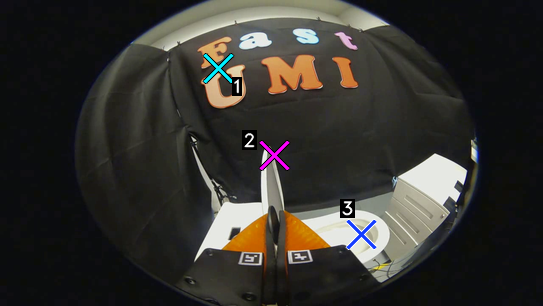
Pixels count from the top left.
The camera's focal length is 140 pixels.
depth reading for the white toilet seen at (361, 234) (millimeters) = 529
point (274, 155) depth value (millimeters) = 1083
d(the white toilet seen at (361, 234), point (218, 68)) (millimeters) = 1554
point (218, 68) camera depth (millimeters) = 735
